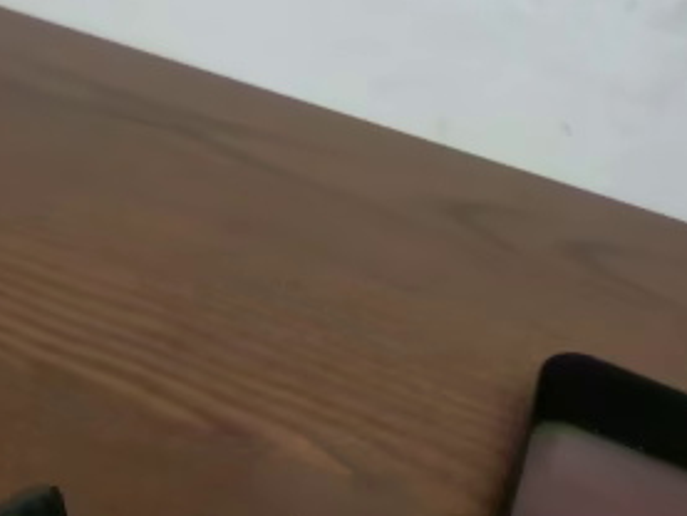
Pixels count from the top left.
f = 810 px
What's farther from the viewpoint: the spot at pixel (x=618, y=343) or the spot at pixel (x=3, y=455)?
The spot at pixel (x=618, y=343).
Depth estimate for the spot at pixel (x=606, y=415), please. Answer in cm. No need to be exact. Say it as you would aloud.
Thirty-six centimetres.
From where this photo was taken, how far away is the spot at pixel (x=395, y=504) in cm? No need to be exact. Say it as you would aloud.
Thirty-two centimetres.
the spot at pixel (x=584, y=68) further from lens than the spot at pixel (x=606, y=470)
Yes.
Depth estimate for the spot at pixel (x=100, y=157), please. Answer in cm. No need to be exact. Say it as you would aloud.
Forty-nine centimetres.
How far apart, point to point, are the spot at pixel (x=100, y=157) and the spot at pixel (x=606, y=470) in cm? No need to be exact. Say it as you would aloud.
Thirty-three centimetres.
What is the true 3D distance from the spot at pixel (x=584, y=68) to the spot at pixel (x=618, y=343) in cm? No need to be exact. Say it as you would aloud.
Twenty-two centimetres.
